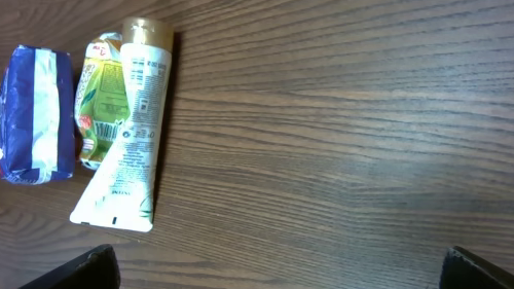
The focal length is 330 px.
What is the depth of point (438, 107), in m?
0.24
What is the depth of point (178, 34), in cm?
34.6
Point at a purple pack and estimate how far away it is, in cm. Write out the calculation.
Pixel: (35, 133)
Opposite edges: (34, 47), (34, 183)
Span in the image = 183 - 47 = 136 px
Physical span: about 13.3 cm
Depth = focal length * physical span / span in the image = 330 * 13.3 / 136 = 32.3 cm
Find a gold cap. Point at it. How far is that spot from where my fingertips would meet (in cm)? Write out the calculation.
Where the fingertips would meet: pixel (276, 263), depth: about 9.5 cm
Gold cap: pixel (147, 31), depth: about 30.9 cm
Ahead = object depth - fingertip depth = 30.9 - 9.5 = 21.4 cm
Right of the fingertips: about -12.1 cm
Down from the fingertips: about -13.7 cm
Straight-line distance = sqrt(ahead^2 + right^2 + down^2) = sqrt(21.4^2 + (-12.1)^2 + (-13.7)^2) = 28.1 cm
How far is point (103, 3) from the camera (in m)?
0.40
